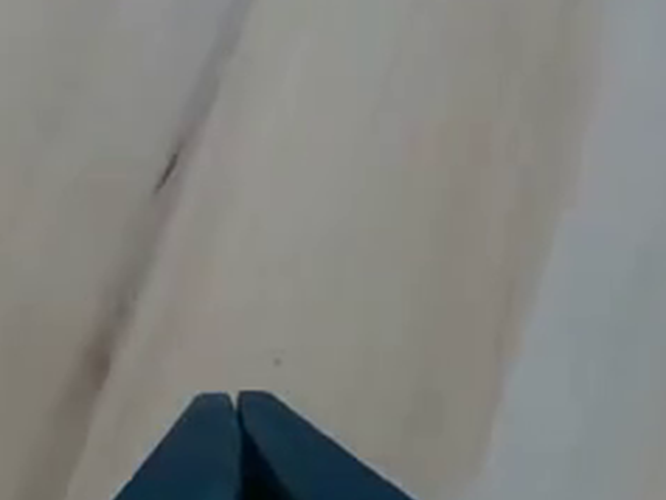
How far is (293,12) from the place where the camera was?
0.863 feet

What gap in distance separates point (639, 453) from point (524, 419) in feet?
0.121

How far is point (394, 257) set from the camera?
0.268 metres

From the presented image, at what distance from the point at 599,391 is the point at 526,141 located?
7.6 centimetres

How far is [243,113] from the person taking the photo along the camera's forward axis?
0.845ft

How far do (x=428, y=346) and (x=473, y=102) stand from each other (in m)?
0.072

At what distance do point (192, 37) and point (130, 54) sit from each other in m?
0.029

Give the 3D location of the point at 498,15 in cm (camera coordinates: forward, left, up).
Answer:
(28.1, -4.6, 6.8)

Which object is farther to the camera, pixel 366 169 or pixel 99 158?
pixel 99 158

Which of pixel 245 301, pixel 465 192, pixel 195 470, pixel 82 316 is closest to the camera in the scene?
pixel 195 470

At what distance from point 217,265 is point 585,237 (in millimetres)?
109

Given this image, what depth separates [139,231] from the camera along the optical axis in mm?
394

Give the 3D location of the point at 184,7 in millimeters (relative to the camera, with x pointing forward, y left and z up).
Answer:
(404, 67, 108)

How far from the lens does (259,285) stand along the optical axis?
0.842 ft

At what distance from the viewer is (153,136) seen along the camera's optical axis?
0.398 meters

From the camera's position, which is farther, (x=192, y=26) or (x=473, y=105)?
(x=192, y=26)

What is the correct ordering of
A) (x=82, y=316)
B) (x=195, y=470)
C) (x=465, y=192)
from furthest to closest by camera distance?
(x=82, y=316) > (x=465, y=192) > (x=195, y=470)

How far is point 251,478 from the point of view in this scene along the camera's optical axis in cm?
8.6

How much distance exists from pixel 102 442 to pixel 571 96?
0.168 m

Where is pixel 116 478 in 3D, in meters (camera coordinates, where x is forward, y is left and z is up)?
(0.242, 0.059, -0.063)

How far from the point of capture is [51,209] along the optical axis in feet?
1.258

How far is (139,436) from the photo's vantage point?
0.802 feet

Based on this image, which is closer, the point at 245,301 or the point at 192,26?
the point at 245,301
